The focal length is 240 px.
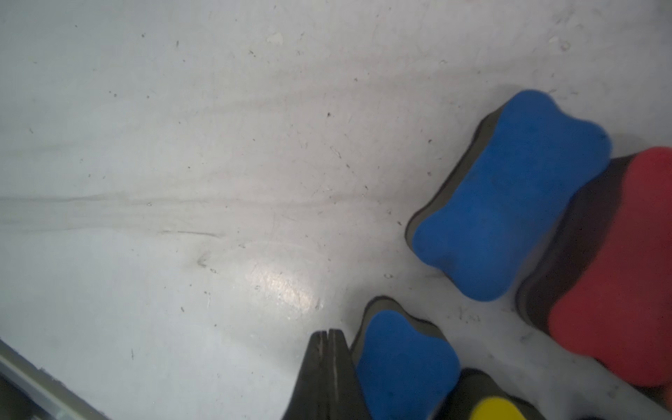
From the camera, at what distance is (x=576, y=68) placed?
0.321 feet

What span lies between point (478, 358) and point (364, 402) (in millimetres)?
73

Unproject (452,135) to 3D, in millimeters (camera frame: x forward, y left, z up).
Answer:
(106, -57, 32)

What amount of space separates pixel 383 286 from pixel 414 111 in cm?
7.8

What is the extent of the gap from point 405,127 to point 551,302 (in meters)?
0.085

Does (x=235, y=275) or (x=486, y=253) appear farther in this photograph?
(x=235, y=275)

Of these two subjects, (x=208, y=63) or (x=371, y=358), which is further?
(x=208, y=63)

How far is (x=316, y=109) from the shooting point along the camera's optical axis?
4.64 inches

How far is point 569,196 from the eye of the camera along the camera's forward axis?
0.271ft

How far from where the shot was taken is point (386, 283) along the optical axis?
0.111m

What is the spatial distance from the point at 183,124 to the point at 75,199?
0.086 metres

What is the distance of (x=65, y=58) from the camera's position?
14.8 centimetres

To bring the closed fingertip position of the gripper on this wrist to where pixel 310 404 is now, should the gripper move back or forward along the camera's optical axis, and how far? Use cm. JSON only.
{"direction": "back", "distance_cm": 3.5}

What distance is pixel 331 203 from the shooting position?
11.6 centimetres

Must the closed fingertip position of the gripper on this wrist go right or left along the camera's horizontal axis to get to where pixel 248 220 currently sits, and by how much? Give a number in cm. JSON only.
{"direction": "left", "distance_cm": 4.2}

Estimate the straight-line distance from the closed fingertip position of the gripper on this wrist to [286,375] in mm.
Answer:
42

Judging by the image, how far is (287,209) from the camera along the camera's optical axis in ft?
0.394

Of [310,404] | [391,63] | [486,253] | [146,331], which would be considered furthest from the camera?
[146,331]

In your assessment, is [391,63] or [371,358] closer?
[371,358]

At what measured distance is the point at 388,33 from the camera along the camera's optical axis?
0.112 meters

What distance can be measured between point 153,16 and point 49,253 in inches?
5.95

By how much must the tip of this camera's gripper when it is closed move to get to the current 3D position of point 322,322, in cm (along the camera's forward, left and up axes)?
(2.1, 0.3, -0.1)

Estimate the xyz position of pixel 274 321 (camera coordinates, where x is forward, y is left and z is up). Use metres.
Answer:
(0.121, 0.027, -0.053)

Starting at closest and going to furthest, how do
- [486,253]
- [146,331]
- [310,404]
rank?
1. [310,404]
2. [486,253]
3. [146,331]

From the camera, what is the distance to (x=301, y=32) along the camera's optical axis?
4.71 inches

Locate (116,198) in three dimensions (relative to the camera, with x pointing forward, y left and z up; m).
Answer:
(0.140, 0.126, 0.007)

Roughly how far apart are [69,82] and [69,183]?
2.34 inches
